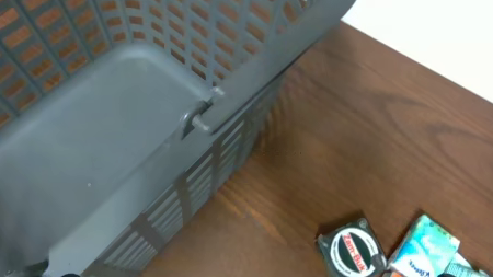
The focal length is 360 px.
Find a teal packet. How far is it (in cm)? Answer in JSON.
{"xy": [425, 252], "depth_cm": 40.0}
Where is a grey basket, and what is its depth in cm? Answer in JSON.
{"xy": [134, 60], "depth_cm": 46.7}
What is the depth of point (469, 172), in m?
0.48
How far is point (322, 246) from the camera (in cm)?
40.7
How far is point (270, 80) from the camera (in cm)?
17.0
